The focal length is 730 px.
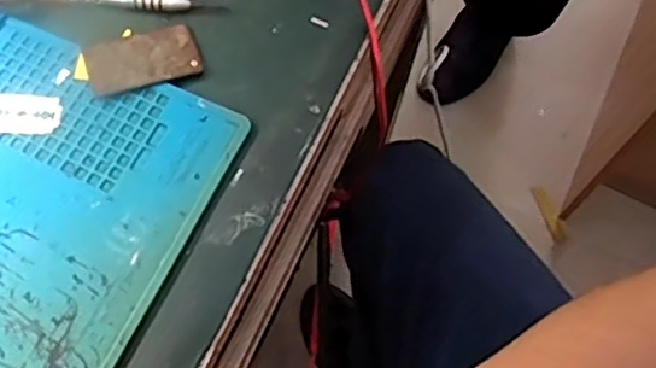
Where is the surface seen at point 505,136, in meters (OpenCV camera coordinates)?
(0.295, -0.080, 1.267)

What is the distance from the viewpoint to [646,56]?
1.080 metres

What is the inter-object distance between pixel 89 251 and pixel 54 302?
29mm

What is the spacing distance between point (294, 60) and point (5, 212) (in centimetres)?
17.4

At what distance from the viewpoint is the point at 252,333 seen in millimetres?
492

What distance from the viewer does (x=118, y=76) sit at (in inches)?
15.21

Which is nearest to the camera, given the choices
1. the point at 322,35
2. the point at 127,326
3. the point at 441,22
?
the point at 127,326

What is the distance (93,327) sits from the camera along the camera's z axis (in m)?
0.334

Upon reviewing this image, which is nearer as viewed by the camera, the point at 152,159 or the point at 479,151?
the point at 152,159

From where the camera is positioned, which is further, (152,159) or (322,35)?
(322,35)

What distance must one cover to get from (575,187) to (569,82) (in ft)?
0.550

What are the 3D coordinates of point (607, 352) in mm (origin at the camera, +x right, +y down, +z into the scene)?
(111, 67, 310)

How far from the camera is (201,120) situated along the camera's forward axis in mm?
382

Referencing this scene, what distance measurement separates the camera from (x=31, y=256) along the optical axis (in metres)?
0.347

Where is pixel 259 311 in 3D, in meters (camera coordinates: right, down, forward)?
(-0.047, 0.087, 0.499)

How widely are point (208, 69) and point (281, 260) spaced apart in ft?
0.549

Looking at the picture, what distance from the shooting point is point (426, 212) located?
0.725m

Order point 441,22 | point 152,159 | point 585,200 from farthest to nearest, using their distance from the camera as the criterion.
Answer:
point 441,22, point 585,200, point 152,159

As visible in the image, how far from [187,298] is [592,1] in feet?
3.666

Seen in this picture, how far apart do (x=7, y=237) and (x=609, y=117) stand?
3.309 ft

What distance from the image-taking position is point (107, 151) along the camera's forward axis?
1.224ft

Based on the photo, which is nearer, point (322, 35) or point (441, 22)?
point (322, 35)

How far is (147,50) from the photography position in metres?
0.396
